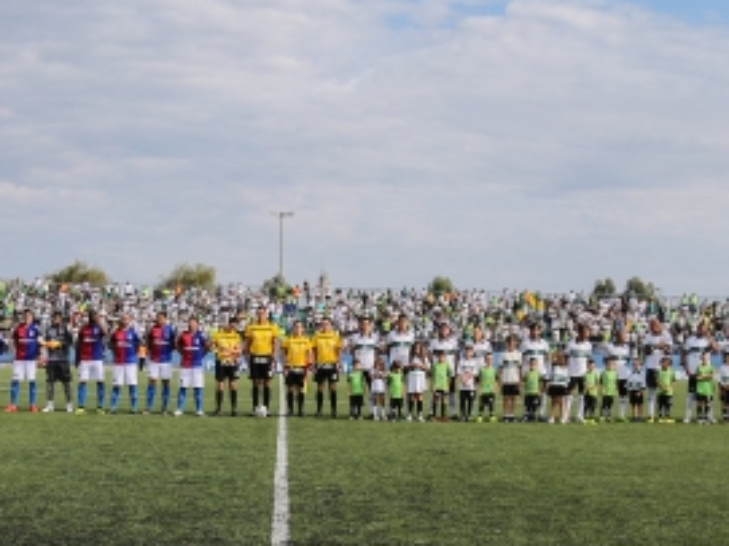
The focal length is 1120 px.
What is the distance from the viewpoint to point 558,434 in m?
17.1

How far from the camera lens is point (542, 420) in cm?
2017

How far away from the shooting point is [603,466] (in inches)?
498

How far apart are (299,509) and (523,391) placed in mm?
12722

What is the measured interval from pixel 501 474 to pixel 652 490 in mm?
1754

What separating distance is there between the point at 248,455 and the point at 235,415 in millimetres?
6893

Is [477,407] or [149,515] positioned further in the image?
[477,407]

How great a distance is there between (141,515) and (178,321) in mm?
44844

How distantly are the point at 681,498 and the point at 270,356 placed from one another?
10761mm

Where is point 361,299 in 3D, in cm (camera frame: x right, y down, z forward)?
(-14, 145, 5819)

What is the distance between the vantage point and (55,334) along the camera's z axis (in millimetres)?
21008

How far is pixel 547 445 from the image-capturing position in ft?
49.9

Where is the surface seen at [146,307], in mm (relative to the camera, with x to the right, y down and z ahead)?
(-11143, 1838, 57366)

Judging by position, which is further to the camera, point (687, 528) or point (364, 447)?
point (364, 447)

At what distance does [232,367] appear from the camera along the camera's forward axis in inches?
796

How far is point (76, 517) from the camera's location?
341 inches

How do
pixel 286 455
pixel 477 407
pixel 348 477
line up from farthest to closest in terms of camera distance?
pixel 477 407, pixel 286 455, pixel 348 477

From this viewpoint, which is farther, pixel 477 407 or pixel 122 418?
pixel 477 407

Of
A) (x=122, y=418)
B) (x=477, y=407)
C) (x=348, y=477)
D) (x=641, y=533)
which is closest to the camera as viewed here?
(x=641, y=533)

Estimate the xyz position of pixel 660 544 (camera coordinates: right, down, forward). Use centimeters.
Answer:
(208, 192, 780)

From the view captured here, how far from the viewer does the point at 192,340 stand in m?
20.3

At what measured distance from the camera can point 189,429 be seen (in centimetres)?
1709

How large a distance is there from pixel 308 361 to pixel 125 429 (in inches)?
178
